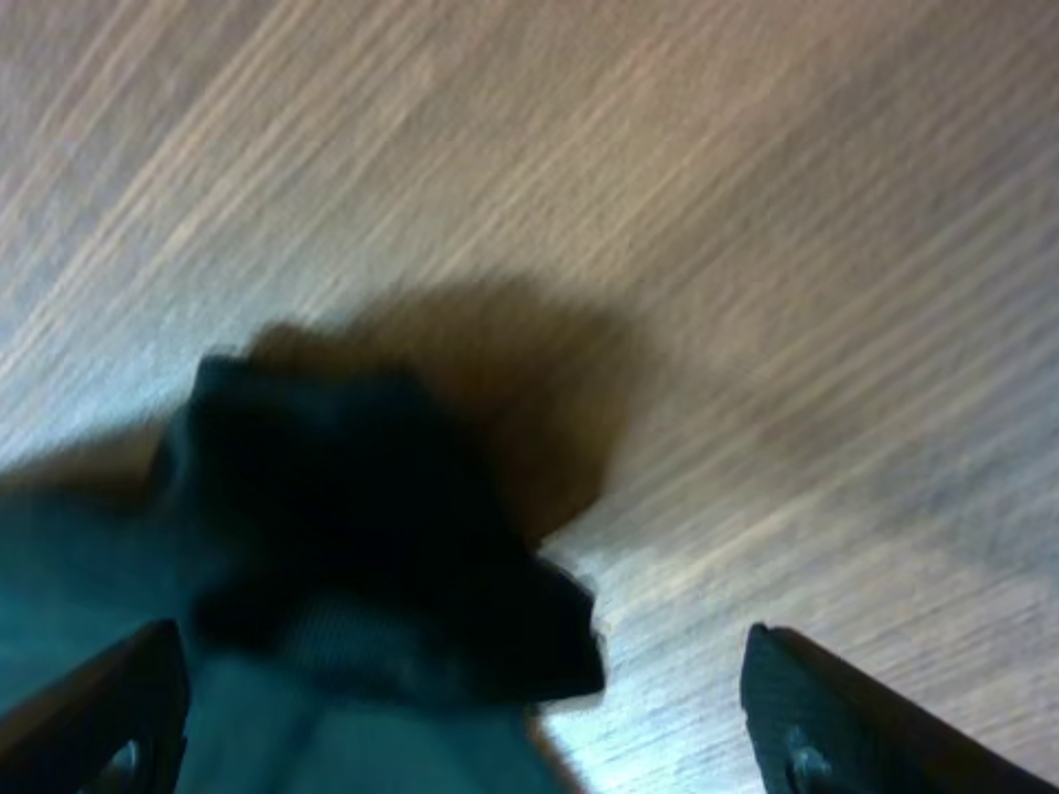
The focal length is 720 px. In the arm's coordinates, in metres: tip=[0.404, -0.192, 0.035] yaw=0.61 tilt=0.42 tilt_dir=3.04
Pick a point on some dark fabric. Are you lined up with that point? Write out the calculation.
Dark fabric: pixel (338, 526)
Going straight down, the gripper lands at: (555, 544)
Error right in the picture ~ -0.042 m
Error up in the picture ~ 0.001 m
Picture right, in the arm's axes = (cos(yaw), sin(yaw)) = (cos(0.61), sin(0.61)) = (0.820, 0.573)
Picture up, in the arm's axes = (-sin(yaw), cos(yaw)) = (-0.573, 0.820)
Move = error right * picture right + error up * picture up = -0.042 * (0.820, 0.573) + 0.001 * (-0.573, 0.820) = (-0.035, -0.023) m
Goal = tip + move = (0.404, -0.192) + (-0.035, -0.023) = (0.369, -0.215) m
Length of the move = sqrt((-0.035)**2 + (-0.023)**2) = 0.042 m
Lined up (within 0.02 m)? 0.042 >= 0.02, so no
